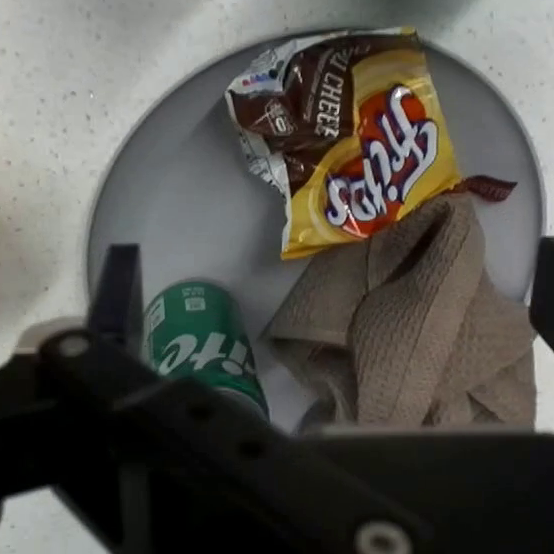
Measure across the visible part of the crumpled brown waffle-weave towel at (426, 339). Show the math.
Physical span ≈ 12.9 cm
Opposite edges: (314, 393), (512, 299)
Apparent span = √((512 - 314)² + (393 - 299)²) = 219 px
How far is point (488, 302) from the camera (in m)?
0.387
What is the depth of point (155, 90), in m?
0.379
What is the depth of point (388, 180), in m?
0.377
